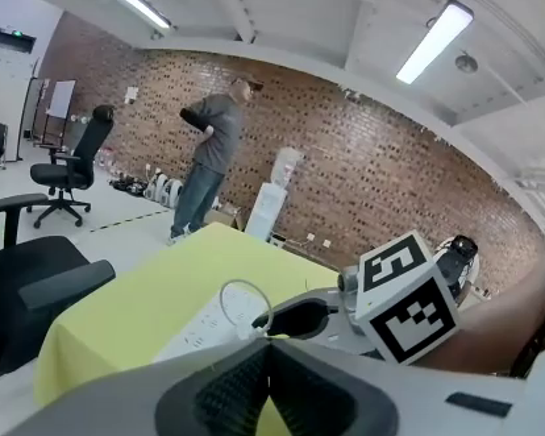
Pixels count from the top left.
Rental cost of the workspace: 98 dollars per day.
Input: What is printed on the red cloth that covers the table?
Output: The cloth covering the table is yellow rather than red, and no print is visible on it.
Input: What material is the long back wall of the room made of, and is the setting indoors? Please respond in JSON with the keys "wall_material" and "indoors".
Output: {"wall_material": "brick", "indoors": true}
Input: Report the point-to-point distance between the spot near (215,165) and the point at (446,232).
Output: Around 10.7 ft.
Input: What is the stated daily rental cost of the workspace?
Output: The stated rental cost of the workspace is 98 dollars per day.
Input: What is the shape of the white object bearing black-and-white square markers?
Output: A cube
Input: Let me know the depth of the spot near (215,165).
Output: Around 5.5 ft.
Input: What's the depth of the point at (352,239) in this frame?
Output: Around 8.9 ft.
